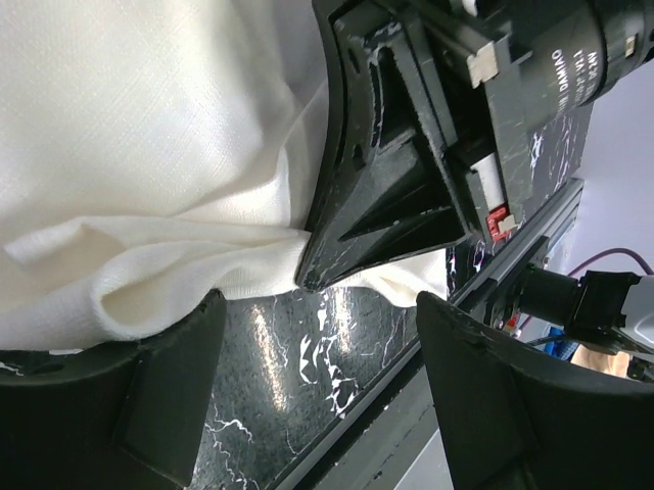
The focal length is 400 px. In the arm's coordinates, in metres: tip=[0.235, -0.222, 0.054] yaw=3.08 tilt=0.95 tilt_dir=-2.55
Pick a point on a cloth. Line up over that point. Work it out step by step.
Cloth: pixel (165, 121)
Spot straight below the gripper: (268, 276)
Error right in the picture ≈ -0.034 m
Error up in the picture ≈ 0.063 m
Picture right, in the arm's axes = (cos(yaw), sin(yaw)) = (cos(3.08), sin(3.08)) = (-0.998, 0.062)
Picture up, in the arm's axes = (-sin(yaw), cos(yaw)) = (-0.062, -0.998)
Move = error right × picture right + error up × picture up = -0.034 × (-0.998, 0.062) + 0.063 × (-0.062, -0.998) = (0.030, -0.065) m
Goal = tip + move = (0.235, -0.222) + (0.030, -0.065) = (0.265, -0.287) m
Distance to move = √(0.030² + (-0.065)²) = 0.072 m
Lined up before moving (within 0.02 m)? 0.072 ≥ 0.02, so no
